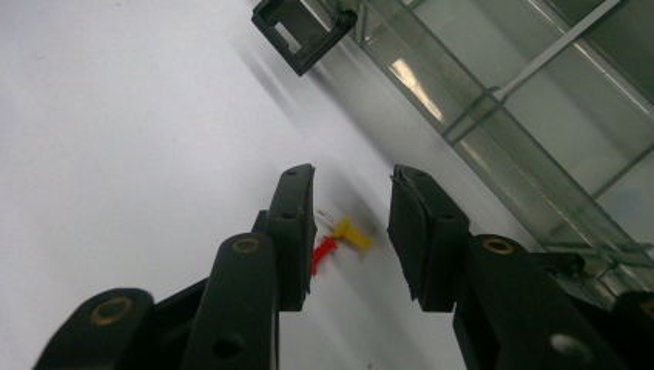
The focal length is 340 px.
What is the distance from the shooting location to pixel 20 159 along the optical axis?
0.13 meters

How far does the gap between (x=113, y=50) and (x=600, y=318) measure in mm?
171

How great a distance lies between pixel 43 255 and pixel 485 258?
150 mm

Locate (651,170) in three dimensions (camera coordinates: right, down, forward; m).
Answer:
(0.112, -0.005, 0.115)

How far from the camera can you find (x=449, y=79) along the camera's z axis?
8.6cm

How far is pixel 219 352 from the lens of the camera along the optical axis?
0.158 ft

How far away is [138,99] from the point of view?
0.13m

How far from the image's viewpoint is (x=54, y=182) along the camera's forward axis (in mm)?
128

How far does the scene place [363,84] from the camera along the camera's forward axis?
0.13 m

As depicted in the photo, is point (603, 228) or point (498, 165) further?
point (498, 165)

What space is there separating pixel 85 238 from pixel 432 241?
4.94 inches

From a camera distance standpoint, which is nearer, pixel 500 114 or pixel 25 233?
pixel 500 114

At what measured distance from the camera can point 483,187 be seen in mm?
118

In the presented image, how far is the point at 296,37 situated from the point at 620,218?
0.410 ft

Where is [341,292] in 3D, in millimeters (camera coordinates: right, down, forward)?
(5, 38, 117)

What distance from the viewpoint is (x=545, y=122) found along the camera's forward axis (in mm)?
119

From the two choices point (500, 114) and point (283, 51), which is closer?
point (500, 114)

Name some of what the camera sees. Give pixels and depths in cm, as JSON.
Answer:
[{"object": "red push pin", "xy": [324, 252], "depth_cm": 11.4}, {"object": "yellow push pin", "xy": [352, 232], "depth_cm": 11.4}]
